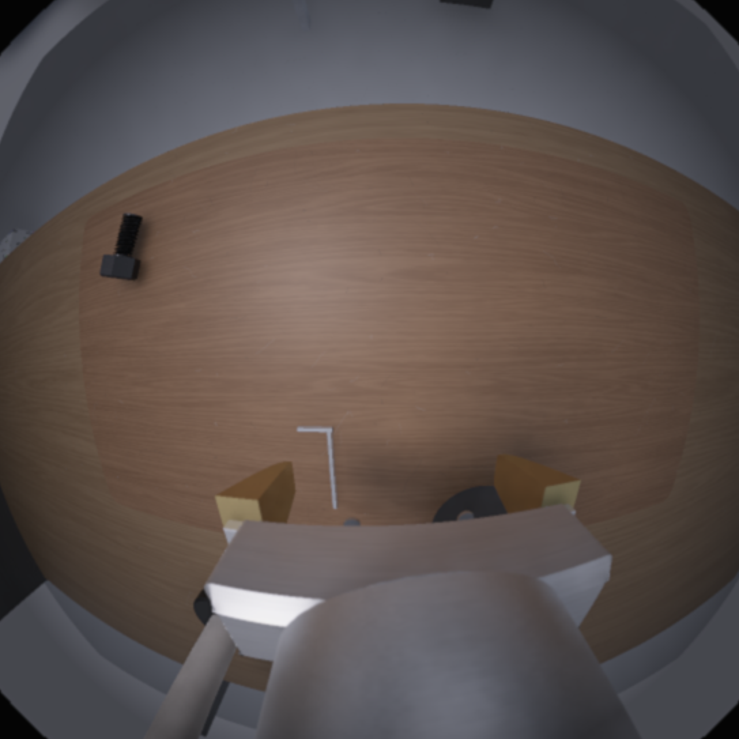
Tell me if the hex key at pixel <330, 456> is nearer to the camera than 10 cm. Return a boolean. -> false
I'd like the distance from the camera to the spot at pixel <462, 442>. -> In camera coordinates, the spot at pixel <462, 442> has a depth of 19.9 cm.
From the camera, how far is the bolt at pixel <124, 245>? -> The bolt at pixel <124, 245> is at a depth of 17.3 cm.
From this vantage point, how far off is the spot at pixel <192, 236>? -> The spot at pixel <192, 236> lies at roughly 19.1 cm from the camera.
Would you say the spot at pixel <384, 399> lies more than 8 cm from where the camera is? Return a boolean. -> true
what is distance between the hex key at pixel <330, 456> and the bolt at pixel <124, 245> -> The Euclidean distance from the hex key at pixel <330, 456> to the bolt at pixel <124, 245> measures 23.2 cm.
